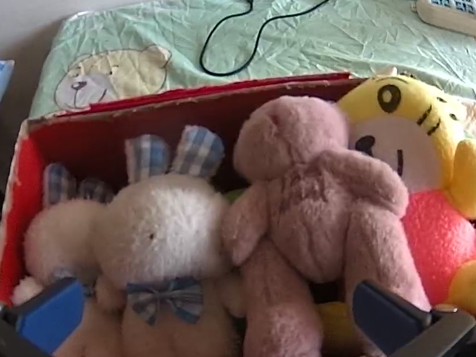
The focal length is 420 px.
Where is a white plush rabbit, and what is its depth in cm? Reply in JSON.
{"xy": [157, 236], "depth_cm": 19.8}
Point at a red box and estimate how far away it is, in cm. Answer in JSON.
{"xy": [88, 139], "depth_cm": 29.1}
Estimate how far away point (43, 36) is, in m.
0.636
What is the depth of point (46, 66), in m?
0.536
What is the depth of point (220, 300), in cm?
21.9
